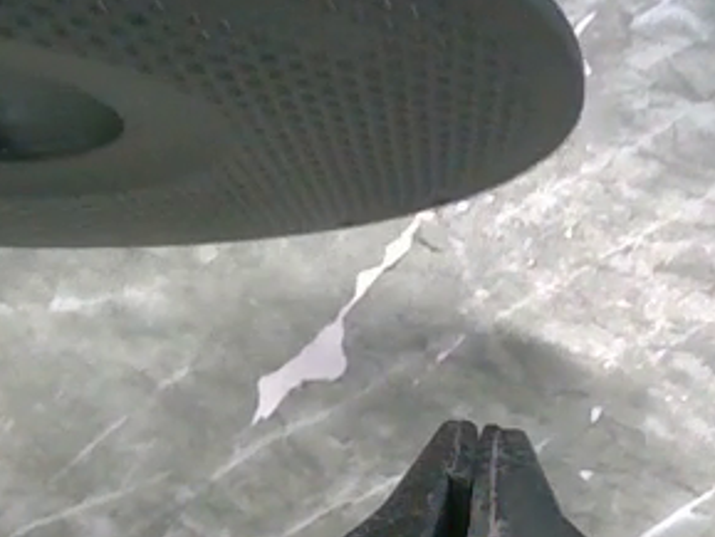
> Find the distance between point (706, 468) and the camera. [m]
Approx. 0.280 meters.
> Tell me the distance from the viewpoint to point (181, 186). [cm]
Approx. 20.7 centimeters.
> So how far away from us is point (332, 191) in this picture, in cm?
Approx. 20.6 centimeters.
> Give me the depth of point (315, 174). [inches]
Approx. 7.6 inches.
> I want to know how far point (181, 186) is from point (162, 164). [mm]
Approx. 16 millimeters.
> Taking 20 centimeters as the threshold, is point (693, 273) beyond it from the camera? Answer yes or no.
Yes.
